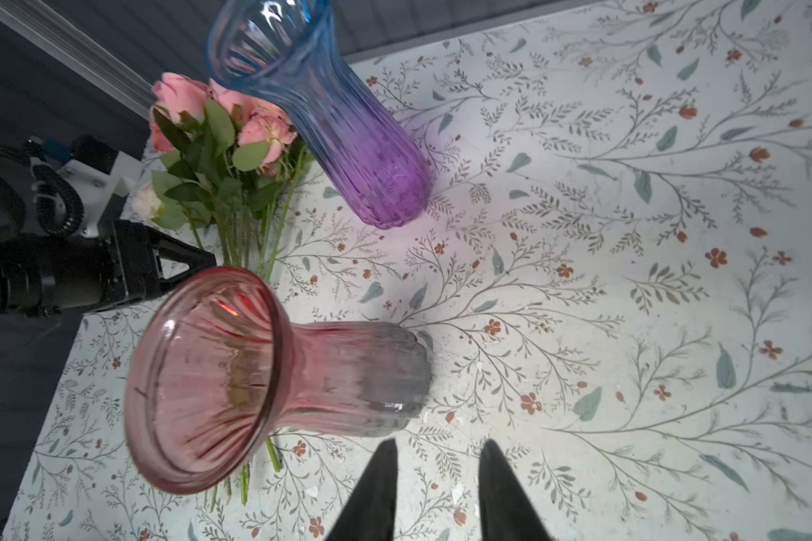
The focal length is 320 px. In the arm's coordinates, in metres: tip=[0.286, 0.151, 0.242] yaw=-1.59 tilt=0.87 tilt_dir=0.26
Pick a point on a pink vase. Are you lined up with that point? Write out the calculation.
Pink vase: pixel (235, 374)
Where the gripper would land, going straight down: (509, 421)
Offset right in the image ~ -0.150 m
Offset up in the image ~ 0.032 m
Image right, in the arm's axes = (cos(yaw), sin(yaw)) = (cos(-1.59), sin(-1.59)) = (-0.019, -1.000)
Image up, in the arm's axes = (-sin(yaw), cos(yaw)) = (1.000, -0.019)
Move = offset right * image right + offset up * image up = -0.150 * (-0.019, -1.000) + 0.032 * (1.000, -0.019) = (0.035, 0.149) m
Goal = tip + move = (0.286, 0.151) + (0.035, 0.149) = (0.321, 0.300) m
Distance to move = sqrt(0.035**2 + 0.149**2) = 0.153 m
Lined up (within 0.02 m)? 0.153 >= 0.02, so no
